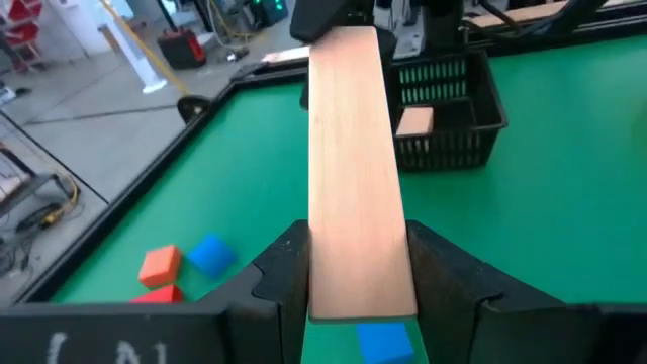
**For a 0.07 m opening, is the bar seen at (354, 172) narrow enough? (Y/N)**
Y.

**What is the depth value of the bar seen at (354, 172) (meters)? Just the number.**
0.106

